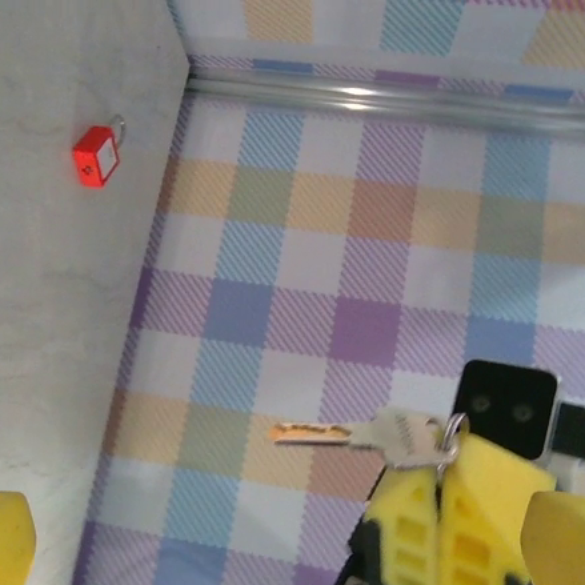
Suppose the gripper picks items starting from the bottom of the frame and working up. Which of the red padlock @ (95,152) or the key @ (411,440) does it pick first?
The key

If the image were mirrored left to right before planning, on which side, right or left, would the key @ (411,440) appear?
Left

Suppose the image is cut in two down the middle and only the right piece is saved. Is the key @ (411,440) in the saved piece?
Yes

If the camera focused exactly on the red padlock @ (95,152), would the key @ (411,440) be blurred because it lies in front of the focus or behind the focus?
In front of the focus

